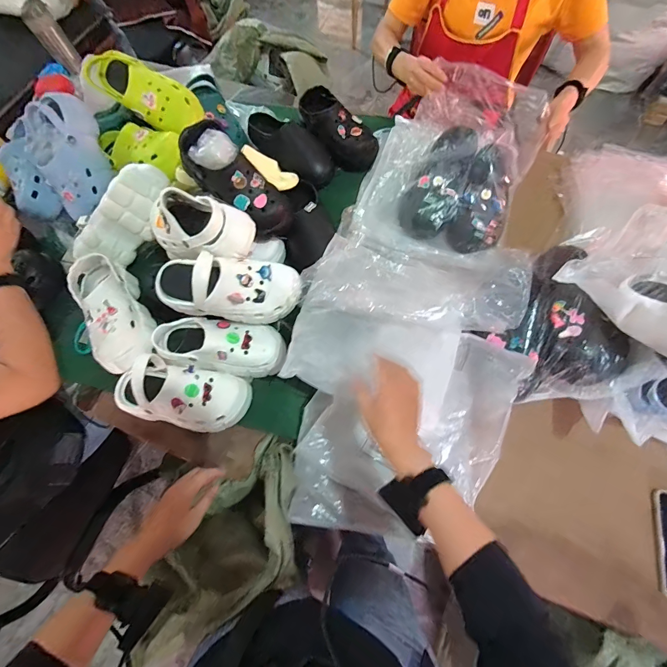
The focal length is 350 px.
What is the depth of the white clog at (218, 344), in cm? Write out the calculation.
Endpoints: (151, 338), (286, 355)
True span ~ 26.0 cm
Span in the image = sqrt((286 - 151)**2 + (355 - 338)**2) = 136 px
Distance = focal length * true span / span in the image = 350 * 26.0 / 136 = 66.9 cm
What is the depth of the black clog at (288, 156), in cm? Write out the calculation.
Endpoints: (251, 114), (331, 180)
True span ~ 25.5 cm
Span in the image = sqrt((331 - 251)**2 + (180 - 114)**2) = 104 px
Distance = focal length * true span / span in the image = 350 * 25.5 / 104 = 85.8 cm
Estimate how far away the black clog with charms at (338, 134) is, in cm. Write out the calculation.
Endpoints: (301, 95), (371, 165)
True span ~ 24.9 cm
Span in the image = sqrt((371 - 301)**2 + (165 - 95)**2) = 99 px
Distance = focal length * true span / span in the image = 350 * 24.9 / 99 = 88.0 cm
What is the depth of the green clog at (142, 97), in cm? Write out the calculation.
Endpoints: (89, 55), (193, 124)
True span ~ 28.2 cm
Span in the image = sqrt((193 - 89)**2 + (124 - 55)**2) = 125 px
Distance = focal length * true span / span in the image = 350 * 28.2 / 125 = 79.0 cm
